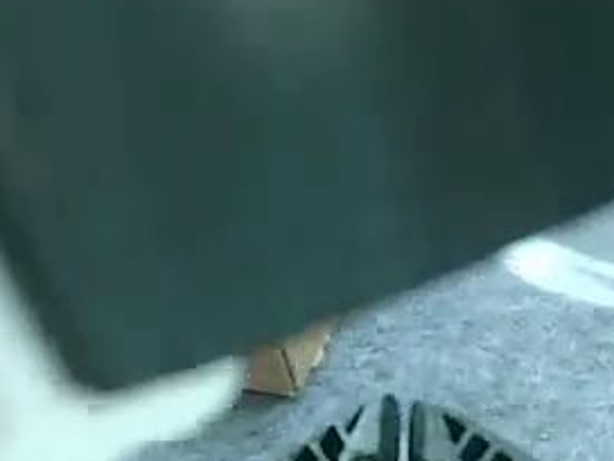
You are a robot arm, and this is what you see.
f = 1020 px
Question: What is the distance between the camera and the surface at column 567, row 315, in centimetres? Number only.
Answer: 25.9

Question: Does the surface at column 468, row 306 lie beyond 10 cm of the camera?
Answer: Yes.

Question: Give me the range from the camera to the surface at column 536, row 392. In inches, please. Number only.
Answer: 9.6

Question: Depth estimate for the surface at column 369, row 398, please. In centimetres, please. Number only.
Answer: 25.1

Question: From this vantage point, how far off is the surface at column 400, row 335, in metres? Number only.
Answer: 0.265

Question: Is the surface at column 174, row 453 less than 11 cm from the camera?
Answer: No.

